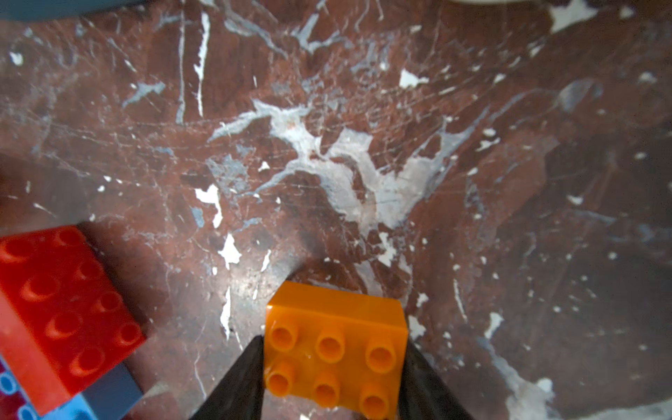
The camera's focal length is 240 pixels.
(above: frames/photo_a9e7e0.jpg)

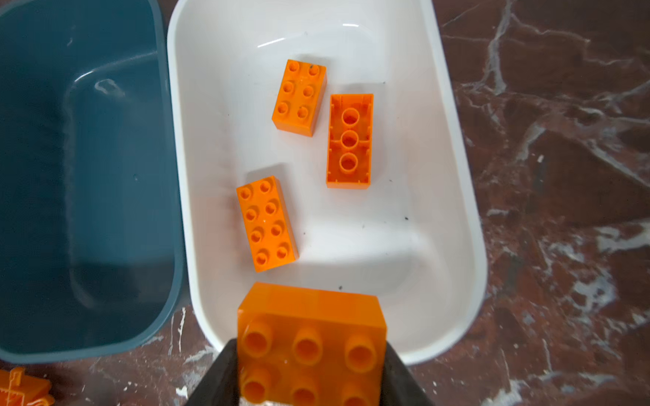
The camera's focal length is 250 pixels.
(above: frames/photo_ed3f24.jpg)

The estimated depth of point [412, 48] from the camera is 16.7 centimeters.
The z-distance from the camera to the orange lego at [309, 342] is 7.2 centimeters.
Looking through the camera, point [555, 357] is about 18.8 centimeters away.
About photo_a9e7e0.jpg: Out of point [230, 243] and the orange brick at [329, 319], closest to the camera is the orange brick at [329, 319].
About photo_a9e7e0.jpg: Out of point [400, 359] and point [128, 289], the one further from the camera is point [128, 289].
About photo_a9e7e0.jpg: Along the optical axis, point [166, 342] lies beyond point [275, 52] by 2.7 centimeters.
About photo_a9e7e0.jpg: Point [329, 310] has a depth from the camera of 8.1 centimeters.
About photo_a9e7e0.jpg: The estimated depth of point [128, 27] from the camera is 9.6 centimeters.
